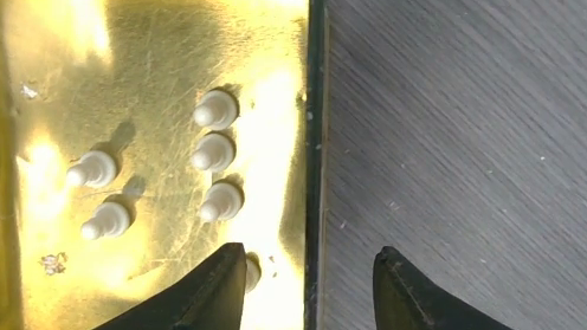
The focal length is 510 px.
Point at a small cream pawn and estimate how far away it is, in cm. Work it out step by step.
Pixel: (107, 224)
Opposite edges: (95, 239), (122, 206)
Size in pixels = √((122 − 95)² + (239 − 206)²) = 43 px
Actual size ≈ 1.9 cm
Depth = focal length × actual size / size in pixels = 510 × 1.9 / 43 = 22.5 cm
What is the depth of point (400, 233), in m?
0.218
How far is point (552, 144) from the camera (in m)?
0.205
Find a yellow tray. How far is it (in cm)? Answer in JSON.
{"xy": [6, 62], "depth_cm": 21.4}
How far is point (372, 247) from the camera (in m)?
0.220
